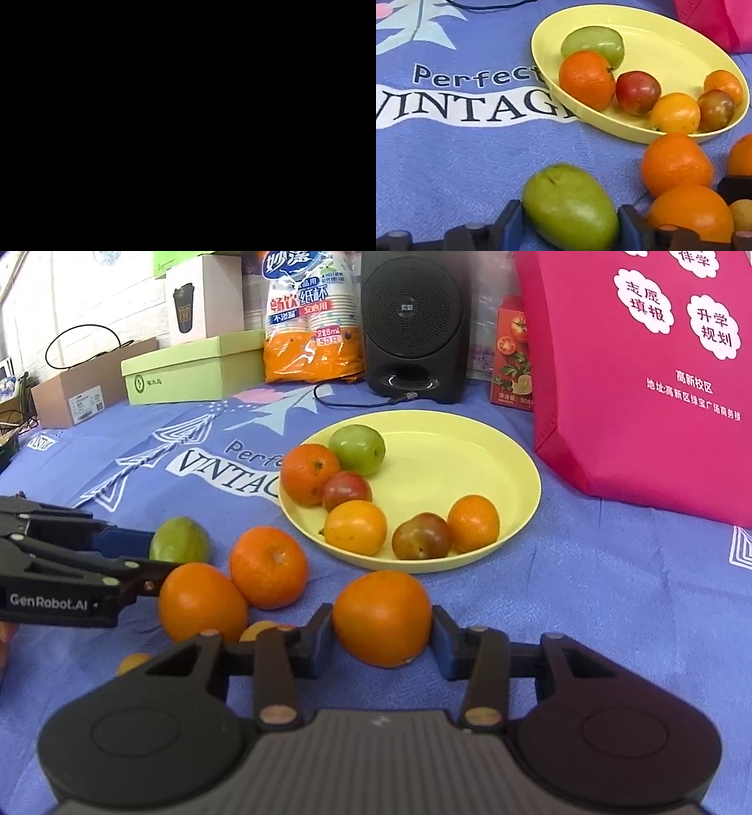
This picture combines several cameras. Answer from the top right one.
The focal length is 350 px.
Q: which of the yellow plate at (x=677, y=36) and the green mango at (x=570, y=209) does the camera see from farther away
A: The yellow plate is more distant.
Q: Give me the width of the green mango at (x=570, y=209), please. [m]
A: 0.046 m, roughly.
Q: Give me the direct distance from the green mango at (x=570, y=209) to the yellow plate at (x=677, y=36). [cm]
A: Estimated: 26.2 cm.
